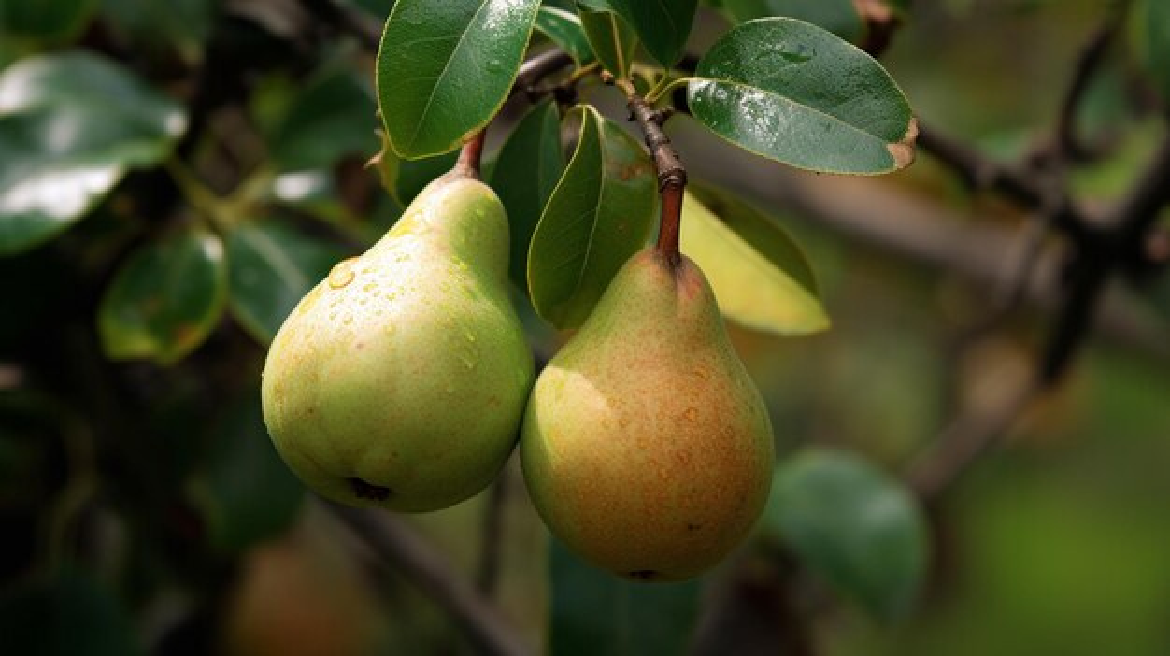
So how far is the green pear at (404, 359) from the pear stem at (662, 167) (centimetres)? Approximately 9.2cm.
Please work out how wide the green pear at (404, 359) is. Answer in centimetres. Somewhere near 6.3cm.
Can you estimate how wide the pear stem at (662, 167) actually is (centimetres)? Around 0.7cm across.
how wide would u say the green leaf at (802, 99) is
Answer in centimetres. 3.7cm wide.
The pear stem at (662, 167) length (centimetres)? About 4.9cm.
